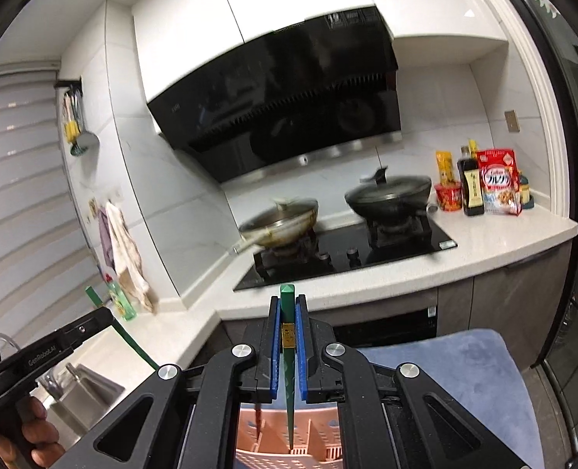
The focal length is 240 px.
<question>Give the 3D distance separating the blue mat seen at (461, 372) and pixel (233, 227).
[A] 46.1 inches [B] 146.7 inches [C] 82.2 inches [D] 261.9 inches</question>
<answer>[A] 46.1 inches</answer>
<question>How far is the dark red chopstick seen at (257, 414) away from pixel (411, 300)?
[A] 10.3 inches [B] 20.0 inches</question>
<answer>[B] 20.0 inches</answer>
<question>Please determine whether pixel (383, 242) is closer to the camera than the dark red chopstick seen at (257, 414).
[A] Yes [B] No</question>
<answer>[B] No</answer>
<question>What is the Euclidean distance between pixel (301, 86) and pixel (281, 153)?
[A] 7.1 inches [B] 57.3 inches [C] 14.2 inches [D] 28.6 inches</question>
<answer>[C] 14.2 inches</answer>
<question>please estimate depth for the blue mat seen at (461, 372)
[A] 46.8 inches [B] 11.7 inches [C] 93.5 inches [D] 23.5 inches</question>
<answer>[B] 11.7 inches</answer>
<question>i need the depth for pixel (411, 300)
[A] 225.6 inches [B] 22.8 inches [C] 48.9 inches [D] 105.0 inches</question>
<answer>[B] 22.8 inches</answer>
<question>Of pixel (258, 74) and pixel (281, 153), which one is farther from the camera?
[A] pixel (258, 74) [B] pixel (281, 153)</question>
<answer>[B] pixel (281, 153)</answer>
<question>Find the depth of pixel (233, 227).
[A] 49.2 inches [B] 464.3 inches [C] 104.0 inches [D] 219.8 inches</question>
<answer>[A] 49.2 inches</answer>
